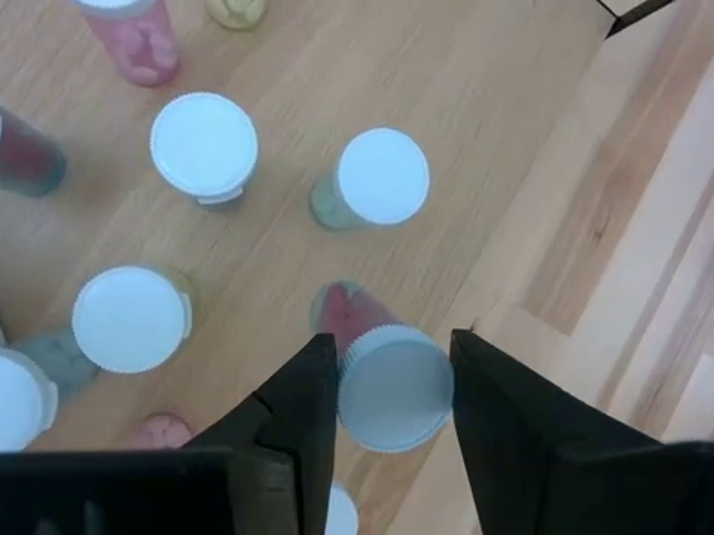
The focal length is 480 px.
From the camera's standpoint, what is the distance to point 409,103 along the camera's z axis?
200mm

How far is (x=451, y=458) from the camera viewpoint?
10.05 inches

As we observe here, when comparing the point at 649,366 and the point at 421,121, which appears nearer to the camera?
the point at 421,121

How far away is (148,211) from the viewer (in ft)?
0.576

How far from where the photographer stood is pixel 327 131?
0.191 metres

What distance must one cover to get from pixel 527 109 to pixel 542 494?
0.186m

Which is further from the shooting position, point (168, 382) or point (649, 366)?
point (649, 366)

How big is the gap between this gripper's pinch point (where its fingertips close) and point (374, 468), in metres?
0.158

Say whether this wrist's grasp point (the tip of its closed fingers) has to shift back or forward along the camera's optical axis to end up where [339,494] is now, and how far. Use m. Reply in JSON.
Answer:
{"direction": "forward", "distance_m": 0.021}

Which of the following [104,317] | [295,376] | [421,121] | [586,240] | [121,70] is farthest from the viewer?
[586,240]

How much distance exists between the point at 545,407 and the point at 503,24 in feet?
0.627

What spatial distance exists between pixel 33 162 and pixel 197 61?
0.228 feet

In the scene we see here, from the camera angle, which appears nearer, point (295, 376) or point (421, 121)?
point (295, 376)

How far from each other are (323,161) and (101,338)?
0.108 metres

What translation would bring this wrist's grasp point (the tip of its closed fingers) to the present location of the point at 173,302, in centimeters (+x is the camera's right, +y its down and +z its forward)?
(-5.3, -1.1, 1.0)

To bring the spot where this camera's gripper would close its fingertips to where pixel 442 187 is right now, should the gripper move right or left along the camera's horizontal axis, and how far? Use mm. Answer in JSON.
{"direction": "right", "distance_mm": 29}

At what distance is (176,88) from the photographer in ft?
0.581

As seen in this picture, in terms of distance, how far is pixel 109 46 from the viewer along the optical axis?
0.478ft

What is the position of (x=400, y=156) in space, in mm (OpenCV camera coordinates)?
(12, -30, 132)

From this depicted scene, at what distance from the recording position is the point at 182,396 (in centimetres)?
18.0

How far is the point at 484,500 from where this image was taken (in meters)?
0.085

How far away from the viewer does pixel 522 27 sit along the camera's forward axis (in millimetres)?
212

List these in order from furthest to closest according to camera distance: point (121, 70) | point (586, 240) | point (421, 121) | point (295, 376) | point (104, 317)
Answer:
point (586, 240) → point (421, 121) → point (121, 70) → point (104, 317) → point (295, 376)

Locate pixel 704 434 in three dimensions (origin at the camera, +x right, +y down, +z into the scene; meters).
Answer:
(0.213, 0.103, 0.297)

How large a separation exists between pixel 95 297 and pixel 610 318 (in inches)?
10.47

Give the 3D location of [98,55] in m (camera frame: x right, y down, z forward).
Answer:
(-0.093, -0.076, 0.170)

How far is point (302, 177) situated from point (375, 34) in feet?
0.216
